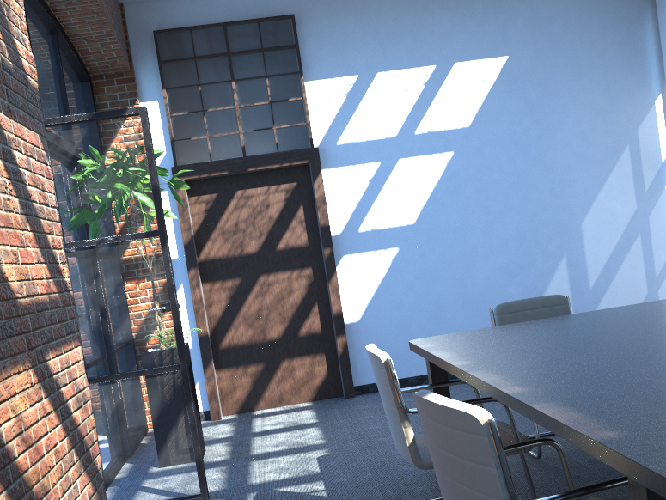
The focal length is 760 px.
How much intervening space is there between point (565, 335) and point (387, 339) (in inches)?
141

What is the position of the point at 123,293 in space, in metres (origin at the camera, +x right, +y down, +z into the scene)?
(-1.28, 0.27, 4.66)

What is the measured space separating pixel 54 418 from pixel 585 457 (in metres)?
3.02

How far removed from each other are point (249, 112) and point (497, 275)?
2.89m

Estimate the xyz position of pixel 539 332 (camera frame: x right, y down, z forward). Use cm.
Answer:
(115, 46, 422)

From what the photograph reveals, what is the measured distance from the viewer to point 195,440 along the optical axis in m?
4.65

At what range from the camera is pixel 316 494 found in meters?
4.49

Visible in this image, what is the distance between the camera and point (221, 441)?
6285mm

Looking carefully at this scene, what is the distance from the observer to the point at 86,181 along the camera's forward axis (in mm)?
4655

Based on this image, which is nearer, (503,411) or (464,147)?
(503,411)

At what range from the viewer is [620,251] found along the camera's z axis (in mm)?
7682

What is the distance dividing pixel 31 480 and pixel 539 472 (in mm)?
2813

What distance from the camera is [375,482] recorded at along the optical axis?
14.9ft

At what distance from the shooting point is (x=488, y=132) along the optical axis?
757cm

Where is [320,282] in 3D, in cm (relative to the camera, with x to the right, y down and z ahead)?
(-12, 32, 745)

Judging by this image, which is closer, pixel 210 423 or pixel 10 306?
pixel 10 306

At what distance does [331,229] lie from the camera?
7415 millimetres

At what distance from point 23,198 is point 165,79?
4381 millimetres

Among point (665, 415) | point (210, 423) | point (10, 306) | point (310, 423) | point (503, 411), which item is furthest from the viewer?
point (210, 423)

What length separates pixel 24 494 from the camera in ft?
8.33

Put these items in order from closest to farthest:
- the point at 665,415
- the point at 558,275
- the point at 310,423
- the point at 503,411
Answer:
the point at 665,415, the point at 503,411, the point at 310,423, the point at 558,275

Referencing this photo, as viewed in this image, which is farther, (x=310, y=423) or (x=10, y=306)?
(x=310, y=423)

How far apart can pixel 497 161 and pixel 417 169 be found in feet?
2.65
